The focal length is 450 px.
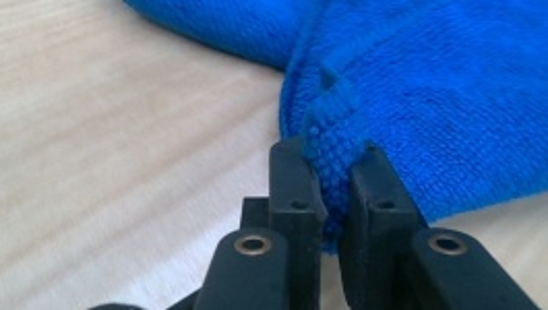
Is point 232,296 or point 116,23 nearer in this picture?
point 232,296

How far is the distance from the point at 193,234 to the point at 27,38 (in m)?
0.085

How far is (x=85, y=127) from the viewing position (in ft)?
0.421

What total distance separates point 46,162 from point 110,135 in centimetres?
1.8

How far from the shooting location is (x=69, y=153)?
123 mm

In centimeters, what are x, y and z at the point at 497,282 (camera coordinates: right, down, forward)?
(3.1, 1.8, 6.2)

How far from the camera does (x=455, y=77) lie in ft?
0.395

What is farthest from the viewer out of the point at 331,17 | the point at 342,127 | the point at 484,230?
the point at 331,17

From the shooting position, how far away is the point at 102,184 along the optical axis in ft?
0.394

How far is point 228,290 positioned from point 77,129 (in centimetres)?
8.6

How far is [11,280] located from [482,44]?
14.0 cm

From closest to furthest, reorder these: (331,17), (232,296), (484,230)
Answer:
(232,296)
(484,230)
(331,17)

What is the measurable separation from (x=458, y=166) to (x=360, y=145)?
0.030m

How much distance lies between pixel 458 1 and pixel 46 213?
0.445 ft

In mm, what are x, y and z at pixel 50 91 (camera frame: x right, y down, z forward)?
(-66, -19, 133)

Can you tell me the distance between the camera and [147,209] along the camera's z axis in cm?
11.8

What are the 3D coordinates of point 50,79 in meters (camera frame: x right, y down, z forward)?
(-0.067, -0.023, 0.135)

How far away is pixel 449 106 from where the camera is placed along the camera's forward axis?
0.374ft

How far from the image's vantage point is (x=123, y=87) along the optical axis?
13.6 centimetres

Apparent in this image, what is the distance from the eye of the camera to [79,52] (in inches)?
5.53

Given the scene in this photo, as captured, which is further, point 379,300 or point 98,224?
point 98,224

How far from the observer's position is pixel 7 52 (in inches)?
5.43

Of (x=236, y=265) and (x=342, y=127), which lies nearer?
(x=236, y=265)
